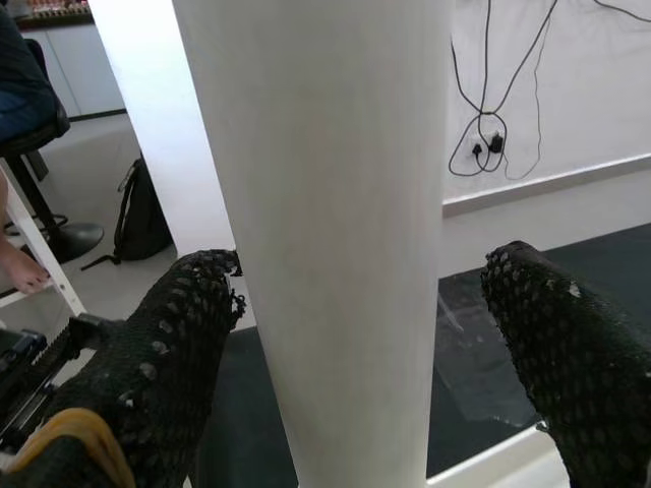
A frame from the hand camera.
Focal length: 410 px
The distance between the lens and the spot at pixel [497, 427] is 10.1 inches.
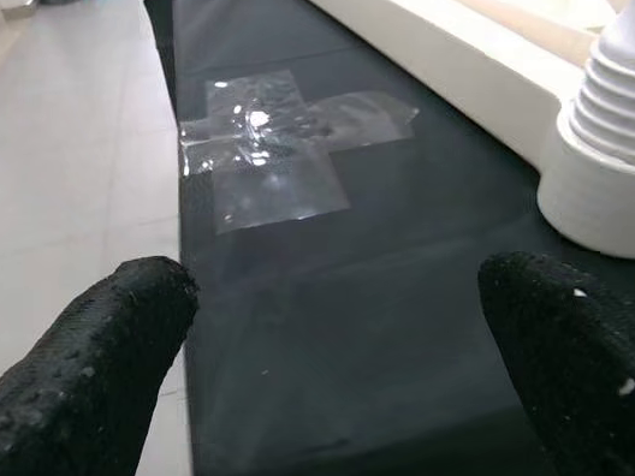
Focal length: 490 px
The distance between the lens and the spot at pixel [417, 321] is 7.7 inches.
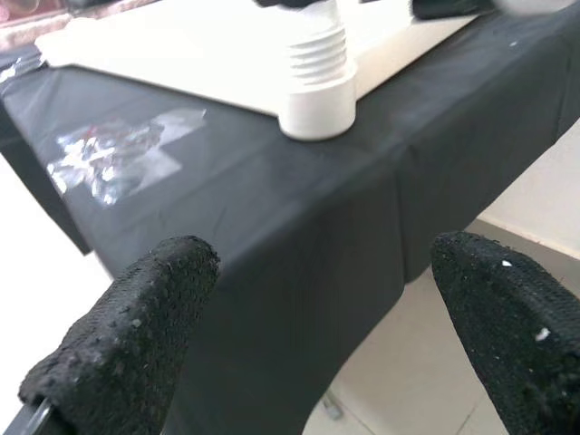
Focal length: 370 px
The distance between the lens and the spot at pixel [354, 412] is 31.5 inches.
